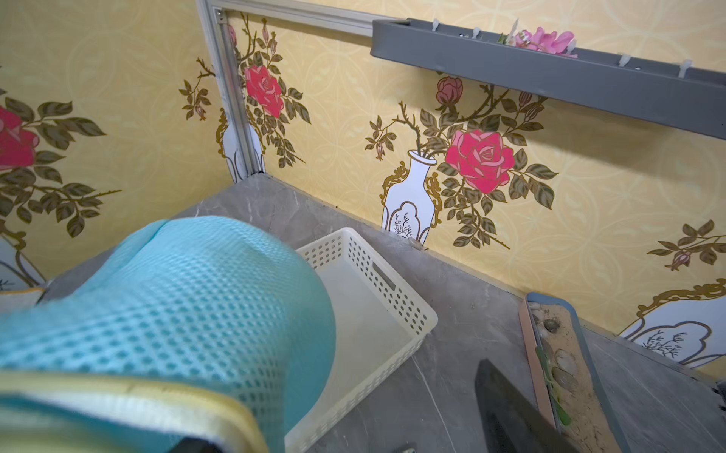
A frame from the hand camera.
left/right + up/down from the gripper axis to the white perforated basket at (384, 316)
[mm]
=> Move the gripper 23 millimeters right and 268 millimeters down.
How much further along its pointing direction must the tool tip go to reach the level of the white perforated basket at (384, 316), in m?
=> 0.299 meters ahead.
